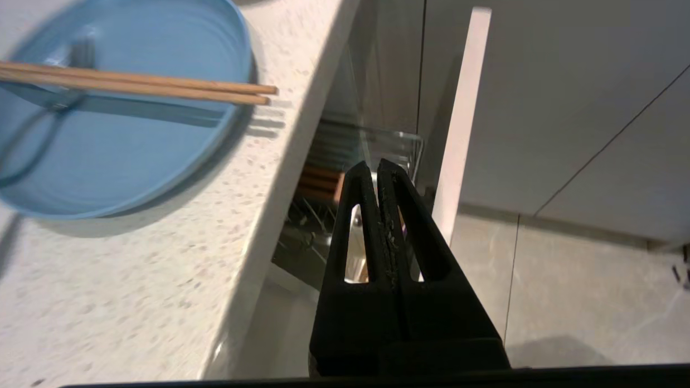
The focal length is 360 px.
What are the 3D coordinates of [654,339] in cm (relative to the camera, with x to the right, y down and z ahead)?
(72.5, 34.1, 83.3)

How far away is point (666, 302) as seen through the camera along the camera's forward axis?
84.0 cm

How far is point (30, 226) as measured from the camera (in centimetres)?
23.0

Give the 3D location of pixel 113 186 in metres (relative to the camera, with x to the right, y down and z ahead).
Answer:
(-0.147, -0.005, 0.226)

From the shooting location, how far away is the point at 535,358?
0.839m

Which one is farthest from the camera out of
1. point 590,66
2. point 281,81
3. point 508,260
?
point 508,260

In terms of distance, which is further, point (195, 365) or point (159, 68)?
point (159, 68)

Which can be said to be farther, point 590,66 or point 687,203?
point 687,203

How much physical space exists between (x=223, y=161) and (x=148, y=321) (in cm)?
10.2

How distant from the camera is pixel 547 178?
705 mm

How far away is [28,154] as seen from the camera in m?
0.246

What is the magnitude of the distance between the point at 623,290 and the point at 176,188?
1025 millimetres

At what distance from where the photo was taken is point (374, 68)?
526 millimetres

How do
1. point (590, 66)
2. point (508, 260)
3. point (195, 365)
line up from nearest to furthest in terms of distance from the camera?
1. point (195, 365)
2. point (590, 66)
3. point (508, 260)

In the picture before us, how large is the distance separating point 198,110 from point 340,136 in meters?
0.335

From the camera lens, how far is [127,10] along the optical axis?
27.2 centimetres

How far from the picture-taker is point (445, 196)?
0.269 meters

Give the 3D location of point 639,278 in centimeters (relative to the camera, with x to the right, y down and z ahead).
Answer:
(70.6, 20.3, 85.4)

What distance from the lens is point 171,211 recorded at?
22.1cm

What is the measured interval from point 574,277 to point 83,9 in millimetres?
1030

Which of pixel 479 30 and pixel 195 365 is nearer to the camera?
pixel 195 365

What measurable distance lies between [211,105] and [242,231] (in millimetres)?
94

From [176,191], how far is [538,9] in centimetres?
40.1
